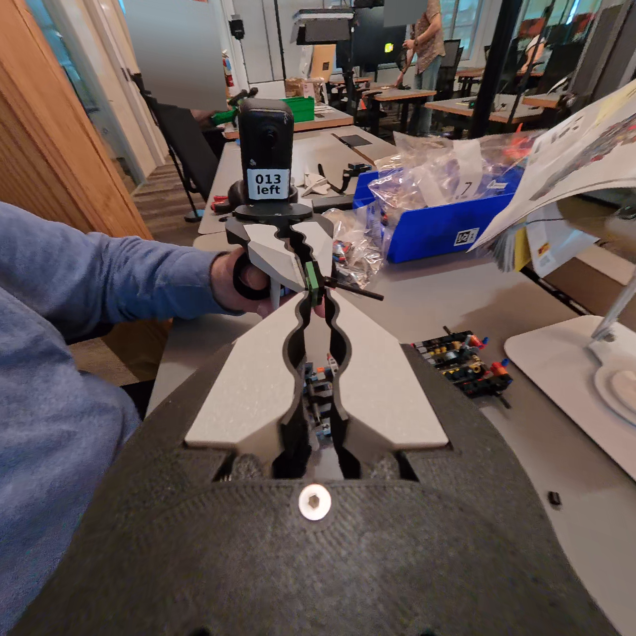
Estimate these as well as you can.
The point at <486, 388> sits 28.4 cm from the camera.
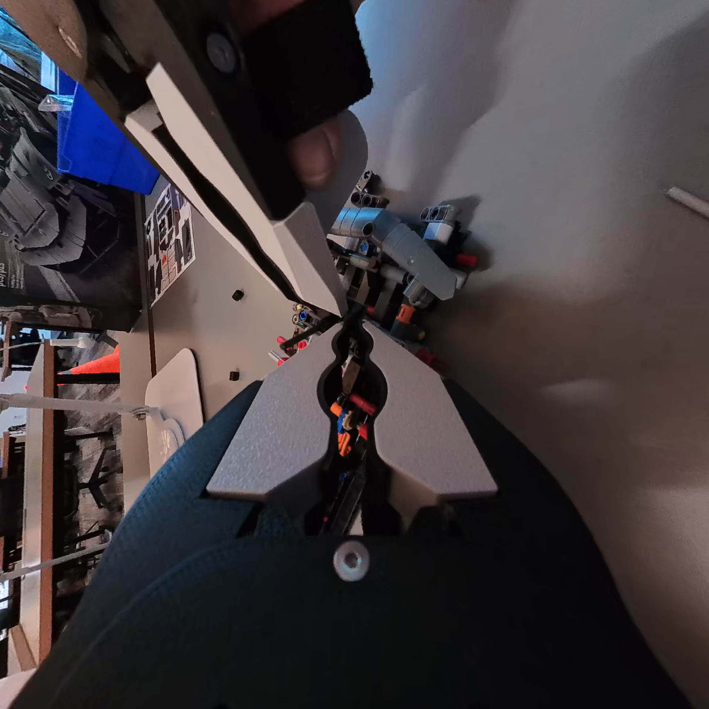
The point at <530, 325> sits 13.2 cm from the camera.
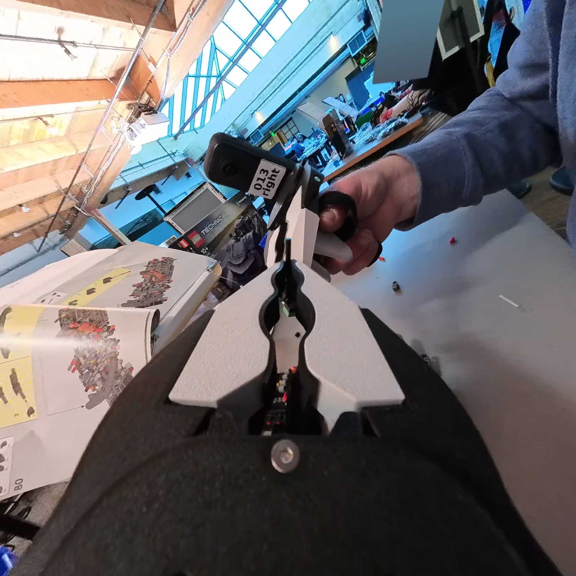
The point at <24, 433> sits 26.7 cm from the camera.
